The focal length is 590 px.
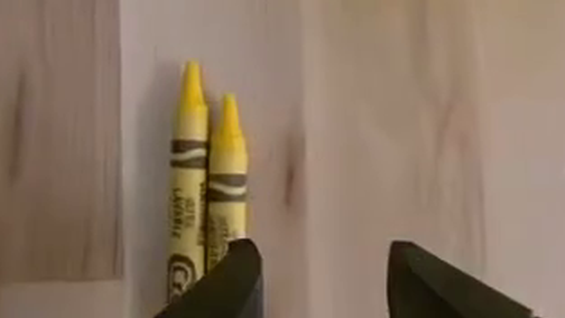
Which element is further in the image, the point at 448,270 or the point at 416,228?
the point at 416,228

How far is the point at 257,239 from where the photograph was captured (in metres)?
0.14

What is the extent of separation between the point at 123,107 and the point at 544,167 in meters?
0.10

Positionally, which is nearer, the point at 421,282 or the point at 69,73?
the point at 421,282

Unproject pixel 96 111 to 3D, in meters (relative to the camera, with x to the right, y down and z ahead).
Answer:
(-0.044, -0.011, 0.138)

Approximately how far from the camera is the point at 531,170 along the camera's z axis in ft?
0.47

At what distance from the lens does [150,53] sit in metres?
0.14

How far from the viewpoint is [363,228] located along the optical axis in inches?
5.52

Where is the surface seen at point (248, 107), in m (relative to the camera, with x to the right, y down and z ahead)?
(-0.008, -0.012, 0.140)

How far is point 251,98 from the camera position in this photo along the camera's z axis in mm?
140

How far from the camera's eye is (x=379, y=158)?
141mm

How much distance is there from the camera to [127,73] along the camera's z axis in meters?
0.14

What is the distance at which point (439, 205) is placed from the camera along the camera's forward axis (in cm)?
14.2

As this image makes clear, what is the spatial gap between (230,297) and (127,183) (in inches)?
2.62

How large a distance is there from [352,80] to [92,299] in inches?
3.15

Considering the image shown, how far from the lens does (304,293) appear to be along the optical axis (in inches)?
5.46

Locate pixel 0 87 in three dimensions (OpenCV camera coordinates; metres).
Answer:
(-0.066, -0.017, 0.136)

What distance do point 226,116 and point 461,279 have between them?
67 millimetres

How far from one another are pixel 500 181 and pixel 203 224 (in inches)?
2.85

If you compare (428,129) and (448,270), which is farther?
(428,129)
